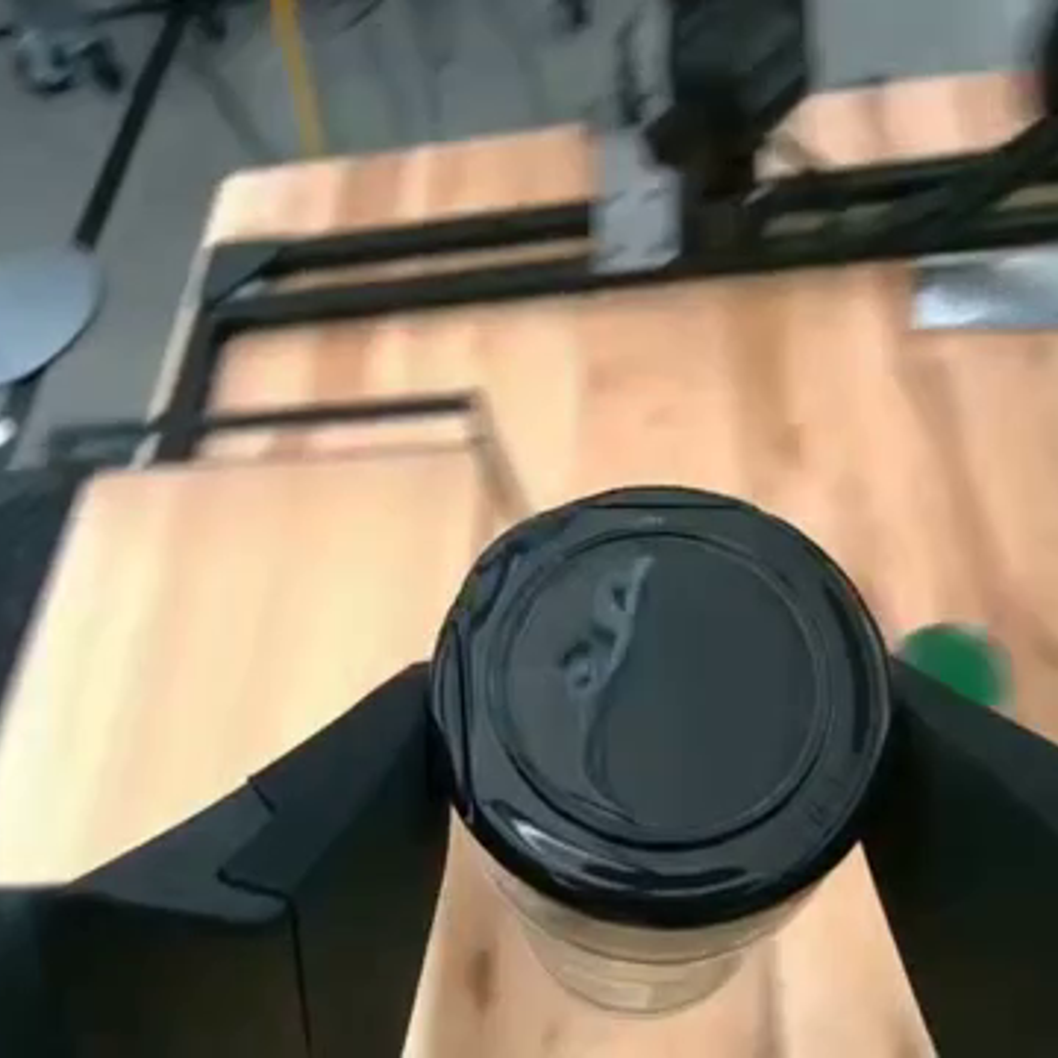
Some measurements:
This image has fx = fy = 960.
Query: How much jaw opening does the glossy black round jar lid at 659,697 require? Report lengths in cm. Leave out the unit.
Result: 4.3
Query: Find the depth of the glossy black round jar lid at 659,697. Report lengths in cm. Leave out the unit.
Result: 8.6
